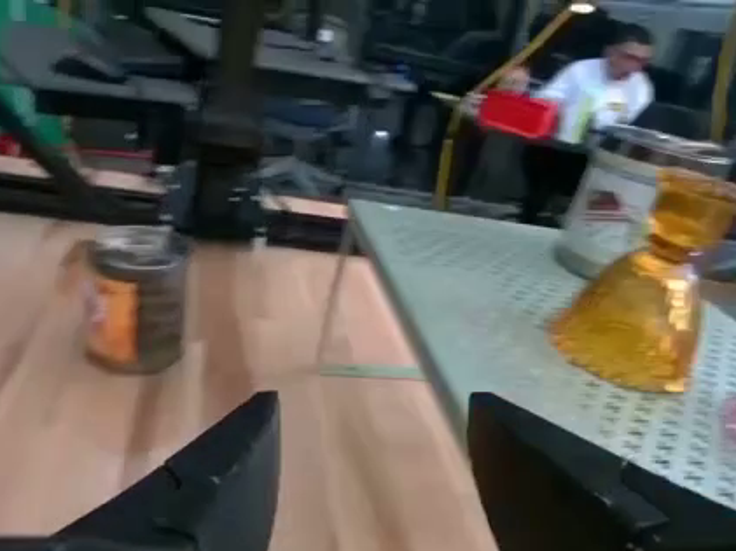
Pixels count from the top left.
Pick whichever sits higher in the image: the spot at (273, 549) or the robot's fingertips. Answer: The robot's fingertips.
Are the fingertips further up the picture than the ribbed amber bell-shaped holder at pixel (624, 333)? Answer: No.
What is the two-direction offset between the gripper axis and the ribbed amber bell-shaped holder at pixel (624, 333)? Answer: 124 millimetres right, then 42 millimetres down.
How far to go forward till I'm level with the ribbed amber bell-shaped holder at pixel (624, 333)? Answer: Around 147 millimetres.
